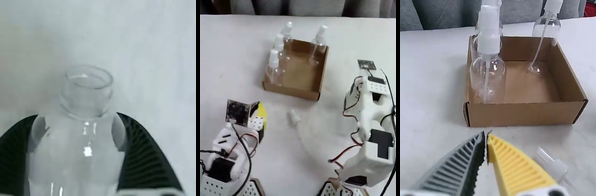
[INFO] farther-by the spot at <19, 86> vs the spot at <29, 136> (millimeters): 23
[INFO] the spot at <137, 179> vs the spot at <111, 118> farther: spot at <111, 118>
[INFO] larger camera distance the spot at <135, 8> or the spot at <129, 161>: spot at <135, 8>
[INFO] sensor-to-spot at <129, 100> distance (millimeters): 143
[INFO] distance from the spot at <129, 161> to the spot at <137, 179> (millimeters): 10
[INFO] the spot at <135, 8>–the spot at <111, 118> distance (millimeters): 61
